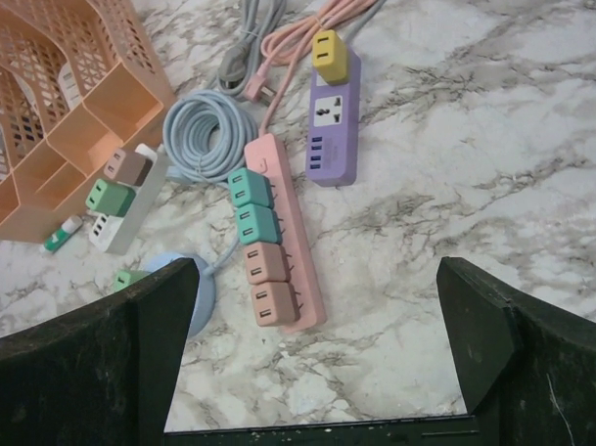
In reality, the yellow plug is 4 centimetres wide.
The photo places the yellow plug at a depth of 43 centimetres.
